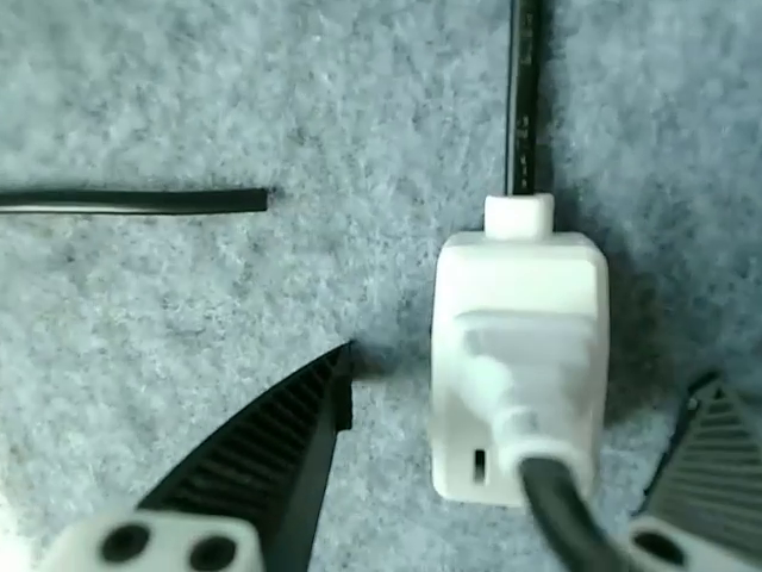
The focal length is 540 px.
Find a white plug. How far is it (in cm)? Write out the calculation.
Position in the image: (519, 328)
Edges: (432, 348), (608, 352)
Size in pixels = sqrt((608 - 432)^2 + (352 - 348)^2) = 176 px
True size: about 3.0 cm
Distance = focal length * true size / size in pixels = 540 * 3.0 / 176 = 9.2 cm
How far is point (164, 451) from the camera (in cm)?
13.8
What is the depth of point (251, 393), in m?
0.127
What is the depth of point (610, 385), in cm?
10.9
